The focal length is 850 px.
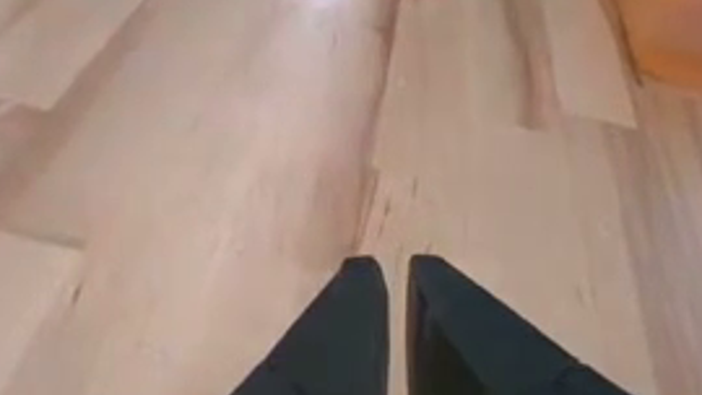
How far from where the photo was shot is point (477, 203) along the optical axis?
0.362 meters

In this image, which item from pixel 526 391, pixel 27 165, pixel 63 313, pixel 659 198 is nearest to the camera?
pixel 526 391

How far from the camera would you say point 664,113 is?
0.464 meters

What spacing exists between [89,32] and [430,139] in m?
0.178

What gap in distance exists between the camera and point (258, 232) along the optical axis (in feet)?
1.050

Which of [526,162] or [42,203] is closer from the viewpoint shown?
[42,203]

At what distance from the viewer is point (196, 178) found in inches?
13.33

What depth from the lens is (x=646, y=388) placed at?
295 mm

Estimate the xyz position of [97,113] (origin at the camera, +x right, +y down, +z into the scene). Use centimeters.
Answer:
(-11.0, -3.7, 36.0)

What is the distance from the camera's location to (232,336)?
0.906 feet

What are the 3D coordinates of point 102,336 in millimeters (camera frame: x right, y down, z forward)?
(-78, 44, 265)

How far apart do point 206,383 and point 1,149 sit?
0.139 m

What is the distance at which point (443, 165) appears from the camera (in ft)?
1.249

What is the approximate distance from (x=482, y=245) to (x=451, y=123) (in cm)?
9.1

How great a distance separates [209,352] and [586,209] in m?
0.187

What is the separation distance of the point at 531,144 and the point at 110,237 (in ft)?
0.687

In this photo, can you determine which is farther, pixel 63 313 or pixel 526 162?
pixel 526 162

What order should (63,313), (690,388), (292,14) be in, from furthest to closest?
(292,14)
(690,388)
(63,313)

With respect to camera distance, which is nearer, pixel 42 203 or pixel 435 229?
pixel 42 203

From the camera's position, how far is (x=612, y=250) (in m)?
0.354

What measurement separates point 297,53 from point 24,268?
8.01 inches

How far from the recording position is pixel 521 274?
33.1cm

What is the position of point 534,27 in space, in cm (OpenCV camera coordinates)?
(11.4, -10.7, 52.6)
